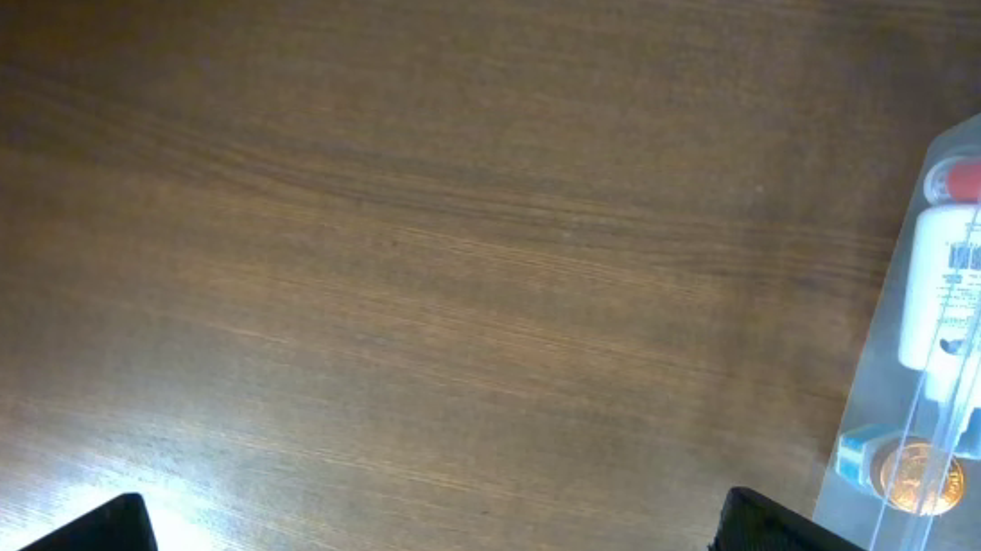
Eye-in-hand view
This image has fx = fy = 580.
Q: Do you know how far the fingertips are from the container at (874,381)? Tell me briefly.
A: Around 37.3 cm to the container at (874,381).
